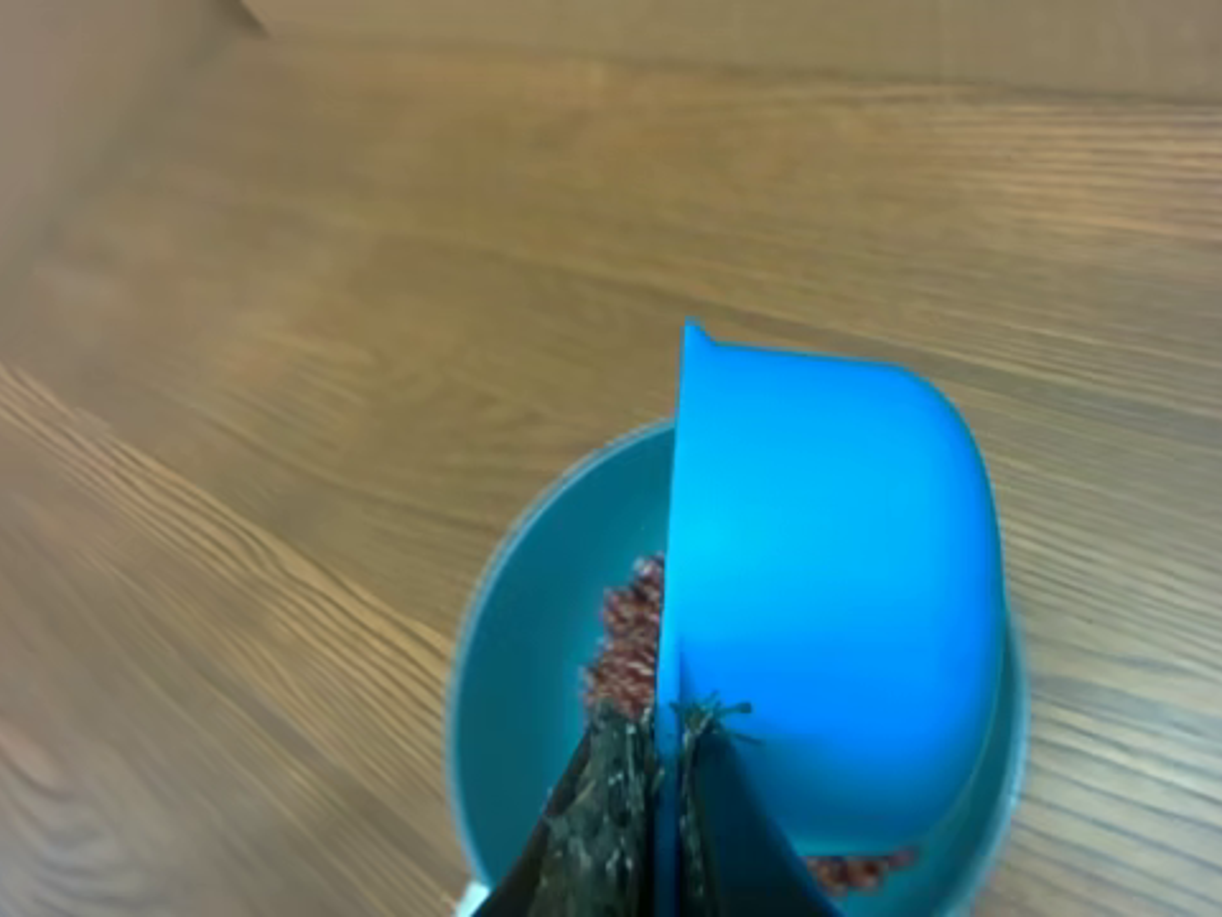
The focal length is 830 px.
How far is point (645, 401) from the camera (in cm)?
41.3
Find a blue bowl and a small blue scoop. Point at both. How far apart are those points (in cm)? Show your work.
Blue bowl: pixel (591, 526), depth ~ 29.0 cm
Small blue scoop: pixel (833, 615), depth ~ 9.8 cm
Difference across the image ~ 4.9 cm
Depth difference = 29.0 - 9.8 = 19.2 cm
Distance = sqrt(difference across the image**2 + depth difference**2) = sqrt(4.9**2 + 19.2**2) = 19.8 cm
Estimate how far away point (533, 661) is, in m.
0.285
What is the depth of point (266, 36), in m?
0.779
